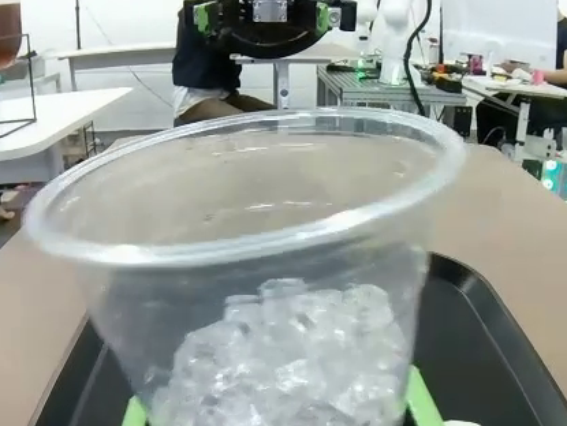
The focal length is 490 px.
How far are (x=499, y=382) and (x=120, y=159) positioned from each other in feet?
0.770

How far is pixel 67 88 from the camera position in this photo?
137.28 inches

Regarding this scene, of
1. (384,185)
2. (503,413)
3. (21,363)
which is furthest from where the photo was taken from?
(21,363)

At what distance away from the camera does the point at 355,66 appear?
2.743m

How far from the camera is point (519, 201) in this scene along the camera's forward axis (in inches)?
20.54

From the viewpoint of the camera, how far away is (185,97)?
95.58 inches

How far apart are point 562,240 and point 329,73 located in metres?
2.418

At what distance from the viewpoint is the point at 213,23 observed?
38.6cm

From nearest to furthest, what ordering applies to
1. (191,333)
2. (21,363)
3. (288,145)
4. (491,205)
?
1. (191,333)
2. (288,145)
3. (21,363)
4. (491,205)

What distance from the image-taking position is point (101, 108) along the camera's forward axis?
3.063ft

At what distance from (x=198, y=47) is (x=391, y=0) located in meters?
0.940

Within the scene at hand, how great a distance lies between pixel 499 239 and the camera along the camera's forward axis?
1.399ft

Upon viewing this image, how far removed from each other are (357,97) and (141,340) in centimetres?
221.9

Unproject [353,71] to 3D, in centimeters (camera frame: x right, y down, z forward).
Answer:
(39.7, -81.3, 272.6)

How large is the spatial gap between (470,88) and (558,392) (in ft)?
7.708

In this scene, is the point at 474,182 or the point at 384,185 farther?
the point at 474,182

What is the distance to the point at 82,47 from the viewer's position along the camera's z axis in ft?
11.927

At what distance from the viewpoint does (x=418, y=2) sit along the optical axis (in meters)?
2.223

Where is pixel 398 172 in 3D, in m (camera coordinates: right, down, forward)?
(0.030, -0.011, 0.126)

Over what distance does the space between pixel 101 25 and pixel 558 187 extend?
11.373ft

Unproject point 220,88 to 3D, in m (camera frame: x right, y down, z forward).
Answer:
(-0.308, -0.627, 2.390)

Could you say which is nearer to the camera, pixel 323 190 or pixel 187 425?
pixel 187 425
